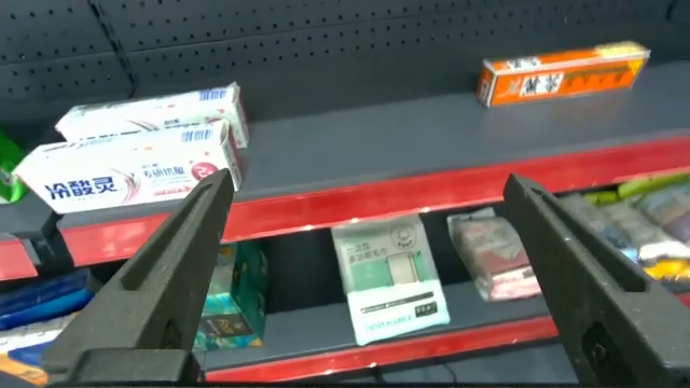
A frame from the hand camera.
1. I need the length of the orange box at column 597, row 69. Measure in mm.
Looks like 187mm.
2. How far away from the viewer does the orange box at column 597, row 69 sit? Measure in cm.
Depth: 40.8cm.
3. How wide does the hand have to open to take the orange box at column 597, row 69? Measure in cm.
About 5.2cm.
